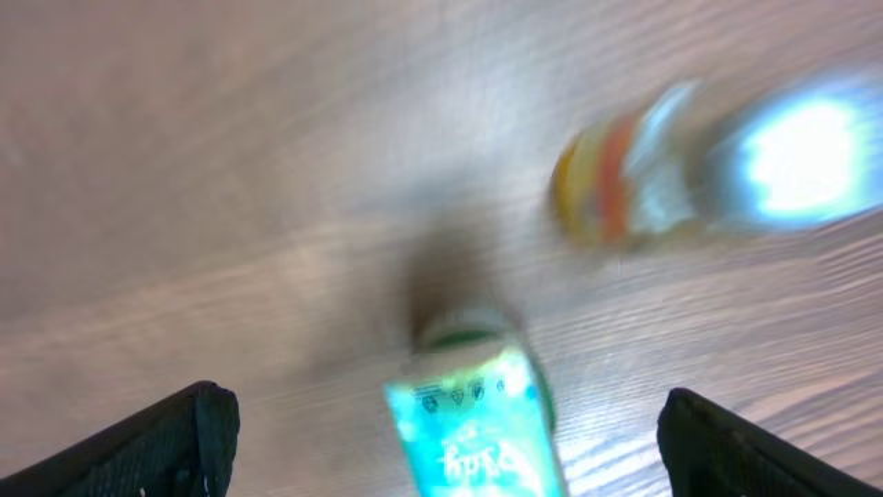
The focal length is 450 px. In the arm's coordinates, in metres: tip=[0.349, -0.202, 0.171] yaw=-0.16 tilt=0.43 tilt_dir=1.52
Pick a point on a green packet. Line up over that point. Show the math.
Green packet: pixel (471, 406)
Going straight down, the gripper lands at: (456, 297)
Offset right in the image ≈ 0.008 m
Offset up in the image ≈ -0.025 m
Image right, in the arm's axes = (cos(yaw), sin(yaw)) = (cos(-0.16), sin(-0.16)) = (0.987, -0.159)
Image up, in the arm's axes = (-sin(yaw), cos(yaw)) = (0.159, 0.987)
Move = offset right × image right + offset up × image up = 0.008 × (0.987, -0.159) + (-0.025) × (0.159, 0.987) = (0.004, -0.026) m
Target = tip + move = (0.349, -0.202) + (0.004, -0.026) = (0.353, -0.228) m
Length of the move = √(0.004² + (-0.026)²) = 0.026 m
Lined up to begin with (within 0.02 m)? 0.026 ≥ 0.02, so no
